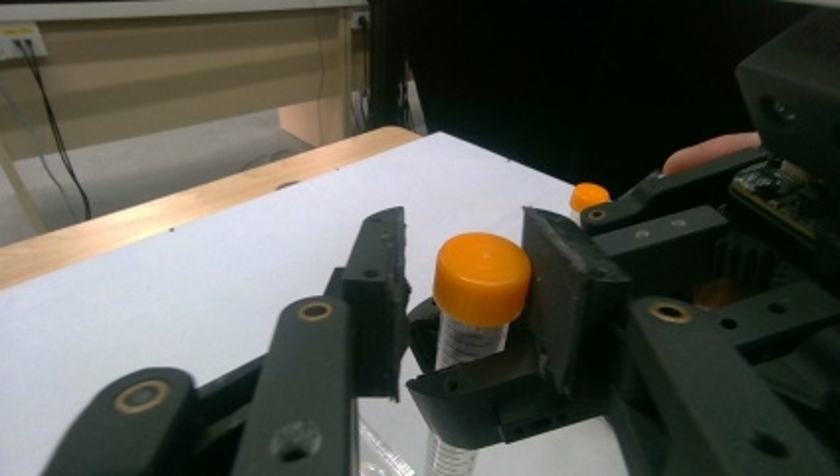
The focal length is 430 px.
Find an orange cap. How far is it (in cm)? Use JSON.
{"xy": [482, 272], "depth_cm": 9.3}
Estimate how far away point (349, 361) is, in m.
0.061
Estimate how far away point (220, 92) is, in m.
1.505
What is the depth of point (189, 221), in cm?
45.9
